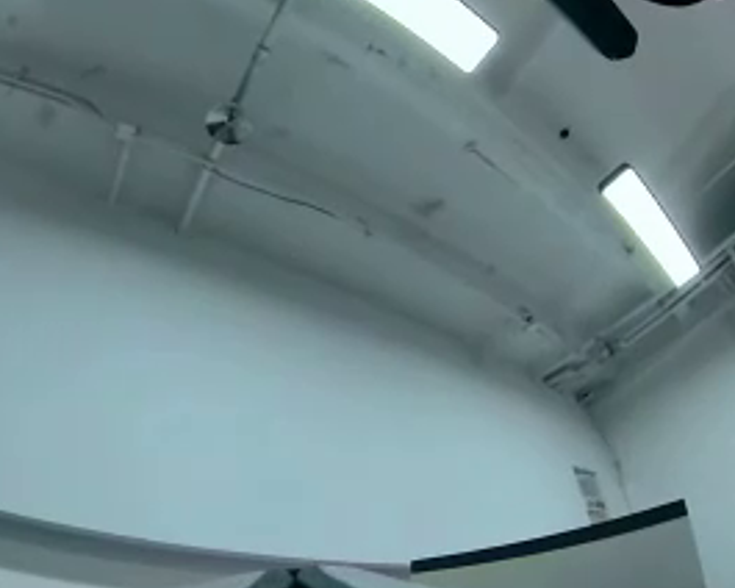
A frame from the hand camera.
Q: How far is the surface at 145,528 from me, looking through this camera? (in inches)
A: About 42.8in.
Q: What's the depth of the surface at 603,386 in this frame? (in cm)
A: About 407.8cm.
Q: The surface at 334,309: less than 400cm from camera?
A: Yes.
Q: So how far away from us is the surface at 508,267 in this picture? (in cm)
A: About 311.6cm.
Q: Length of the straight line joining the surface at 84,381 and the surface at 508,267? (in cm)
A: About 281.0cm.
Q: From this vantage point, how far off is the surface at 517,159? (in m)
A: About 2.427m.
